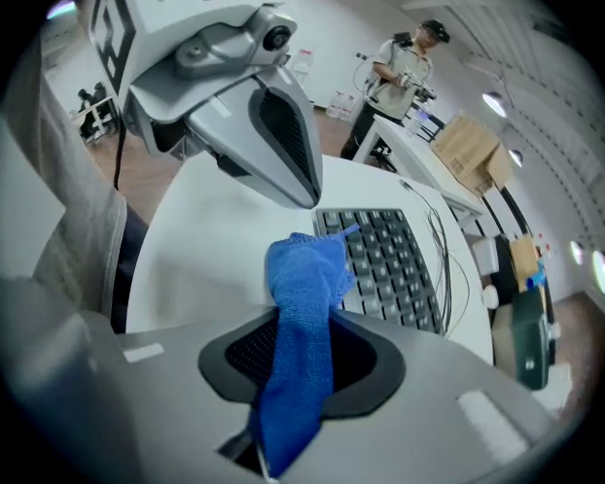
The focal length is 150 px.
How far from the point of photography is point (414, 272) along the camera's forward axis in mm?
140

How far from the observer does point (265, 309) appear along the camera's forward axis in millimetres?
98

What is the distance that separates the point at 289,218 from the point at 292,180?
7.6 centimetres

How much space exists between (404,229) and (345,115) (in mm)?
3470

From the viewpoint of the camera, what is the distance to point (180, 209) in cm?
14.3

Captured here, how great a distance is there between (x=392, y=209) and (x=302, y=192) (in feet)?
0.48

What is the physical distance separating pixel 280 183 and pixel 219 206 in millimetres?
107

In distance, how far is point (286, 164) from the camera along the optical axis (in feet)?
0.29

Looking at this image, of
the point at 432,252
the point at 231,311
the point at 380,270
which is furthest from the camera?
the point at 432,252

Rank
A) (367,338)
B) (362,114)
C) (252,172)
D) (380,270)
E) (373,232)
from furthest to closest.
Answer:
1. (362,114)
2. (373,232)
3. (380,270)
4. (252,172)
5. (367,338)

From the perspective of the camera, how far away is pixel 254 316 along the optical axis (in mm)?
85

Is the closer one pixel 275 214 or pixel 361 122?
pixel 275 214

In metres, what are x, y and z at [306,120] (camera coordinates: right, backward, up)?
(0.003, -0.092, 0.093)

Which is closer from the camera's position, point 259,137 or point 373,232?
point 259,137

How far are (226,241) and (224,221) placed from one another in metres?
0.03

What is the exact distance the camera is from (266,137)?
7.4cm

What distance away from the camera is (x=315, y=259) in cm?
11.2

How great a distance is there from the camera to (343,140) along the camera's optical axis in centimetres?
194.8

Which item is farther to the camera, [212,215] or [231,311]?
[212,215]

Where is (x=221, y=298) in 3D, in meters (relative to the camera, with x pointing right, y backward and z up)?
(-0.072, -0.117, -0.051)

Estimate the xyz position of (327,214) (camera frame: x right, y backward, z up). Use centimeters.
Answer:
(2.8, -15.9, 3.1)

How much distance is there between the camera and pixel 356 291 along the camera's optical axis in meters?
0.13

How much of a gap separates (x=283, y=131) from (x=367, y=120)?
4.647ft
